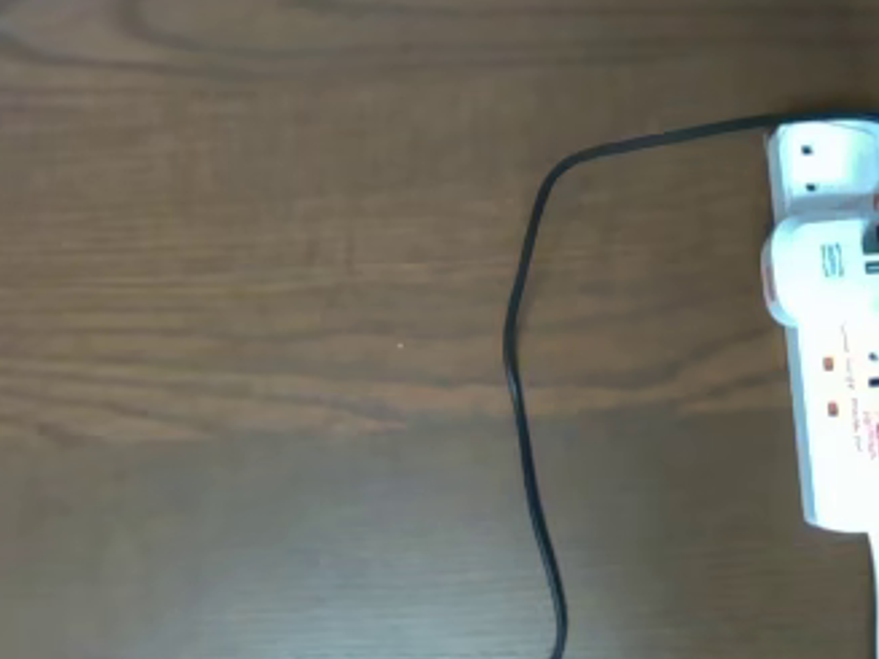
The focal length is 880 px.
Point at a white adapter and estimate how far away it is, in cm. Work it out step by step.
Position in the image: (842, 273)
Edges: (833, 122), (865, 532)
Size in the image = sqrt((865 - 833)**2 + (532 - 122)**2) = 411 px
Actual size ~ 20.2 cm
Distance = focal length * actual size / size in the image = 880 * 20.2 / 411 = 43.3 cm
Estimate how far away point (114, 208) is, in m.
0.49
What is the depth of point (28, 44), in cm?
49.7
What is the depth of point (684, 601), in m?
0.45
